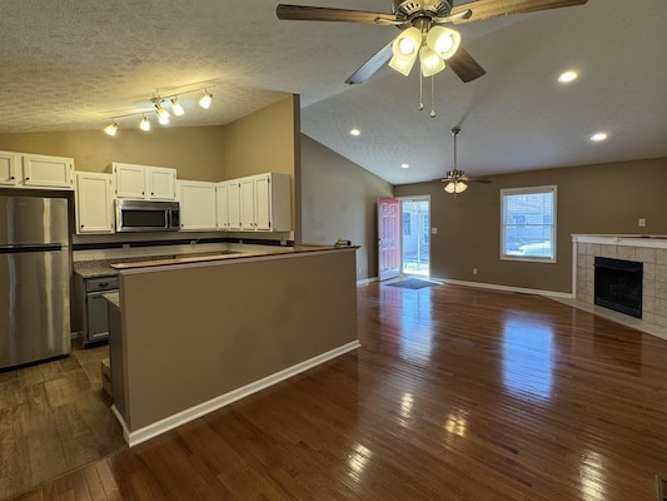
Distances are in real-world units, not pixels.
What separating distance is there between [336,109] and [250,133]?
54.0 inches

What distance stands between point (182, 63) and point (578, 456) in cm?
402

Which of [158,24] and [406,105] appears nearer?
[158,24]

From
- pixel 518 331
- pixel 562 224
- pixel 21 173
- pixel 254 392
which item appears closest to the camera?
pixel 254 392

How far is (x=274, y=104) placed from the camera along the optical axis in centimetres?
433

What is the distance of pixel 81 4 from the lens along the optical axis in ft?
6.19

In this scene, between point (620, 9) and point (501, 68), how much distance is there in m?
1.14

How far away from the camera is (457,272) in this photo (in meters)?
8.01

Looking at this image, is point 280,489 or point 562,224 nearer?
point 280,489

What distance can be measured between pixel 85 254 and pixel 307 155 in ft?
12.9

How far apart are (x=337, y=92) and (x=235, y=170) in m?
1.97

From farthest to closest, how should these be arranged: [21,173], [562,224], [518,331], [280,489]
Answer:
[562,224]
[518,331]
[21,173]
[280,489]

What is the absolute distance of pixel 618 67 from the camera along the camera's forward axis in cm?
343

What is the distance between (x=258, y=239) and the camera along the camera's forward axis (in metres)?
5.06

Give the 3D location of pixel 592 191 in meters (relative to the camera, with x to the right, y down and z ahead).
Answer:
(4.84, -1.11, 6.03)

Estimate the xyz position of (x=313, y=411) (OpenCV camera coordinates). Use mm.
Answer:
(-146, 1243, 2717)

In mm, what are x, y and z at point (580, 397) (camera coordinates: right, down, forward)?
(2068, 1226, 2793)

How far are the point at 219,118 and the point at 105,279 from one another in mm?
2549

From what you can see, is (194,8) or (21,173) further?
(21,173)

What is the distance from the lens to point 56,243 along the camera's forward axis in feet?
12.5

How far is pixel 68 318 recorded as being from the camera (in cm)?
394

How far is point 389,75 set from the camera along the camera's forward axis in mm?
4102

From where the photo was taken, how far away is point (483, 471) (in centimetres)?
202
